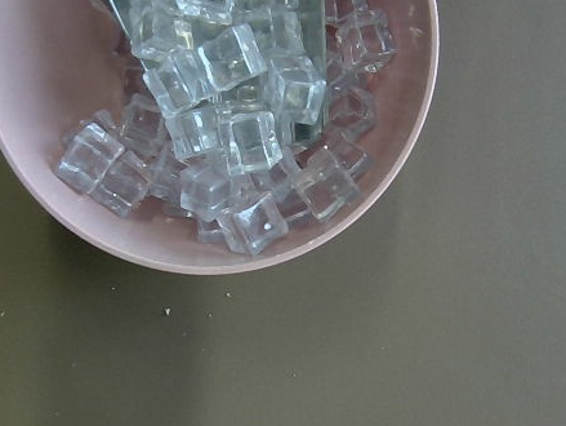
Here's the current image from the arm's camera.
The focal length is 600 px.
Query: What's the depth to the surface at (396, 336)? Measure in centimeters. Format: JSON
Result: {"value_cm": 35.0}
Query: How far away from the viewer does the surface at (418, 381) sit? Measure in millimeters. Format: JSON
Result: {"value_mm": 349}
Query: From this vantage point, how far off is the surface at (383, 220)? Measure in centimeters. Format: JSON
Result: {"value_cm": 35.2}
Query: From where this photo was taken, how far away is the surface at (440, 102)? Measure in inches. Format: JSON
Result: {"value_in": 13.9}
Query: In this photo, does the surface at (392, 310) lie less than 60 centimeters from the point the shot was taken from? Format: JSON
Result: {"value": true}
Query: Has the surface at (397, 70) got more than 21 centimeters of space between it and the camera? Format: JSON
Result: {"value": true}
